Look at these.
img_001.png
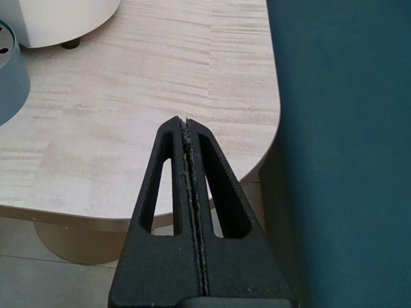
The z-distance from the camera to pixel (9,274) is 92.1 cm.
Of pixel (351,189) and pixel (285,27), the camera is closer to pixel (351,189).
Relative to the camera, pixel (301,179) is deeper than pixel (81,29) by 34.8 cm.
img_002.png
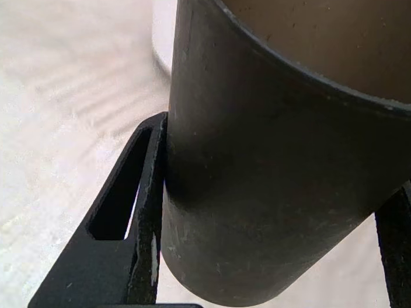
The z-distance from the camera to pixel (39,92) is 34.0 cm.
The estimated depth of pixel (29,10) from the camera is 43.0 cm.
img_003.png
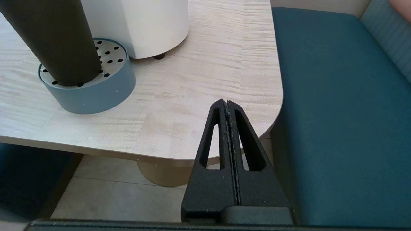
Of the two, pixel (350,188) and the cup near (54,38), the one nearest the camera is the cup near (54,38).
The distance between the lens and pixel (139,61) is 38.1 cm.
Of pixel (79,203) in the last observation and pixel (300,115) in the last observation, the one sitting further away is pixel (79,203) in the last observation.
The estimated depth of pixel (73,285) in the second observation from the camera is 9.2 cm.
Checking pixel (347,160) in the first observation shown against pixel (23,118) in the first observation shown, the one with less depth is pixel (23,118) in the first observation shown.
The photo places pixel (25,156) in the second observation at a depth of 29.0 cm.
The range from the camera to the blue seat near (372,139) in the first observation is 76.9 cm.
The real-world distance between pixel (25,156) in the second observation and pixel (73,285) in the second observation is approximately 22.5 cm.
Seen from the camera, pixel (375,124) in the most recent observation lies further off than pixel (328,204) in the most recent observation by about 16.0 cm.
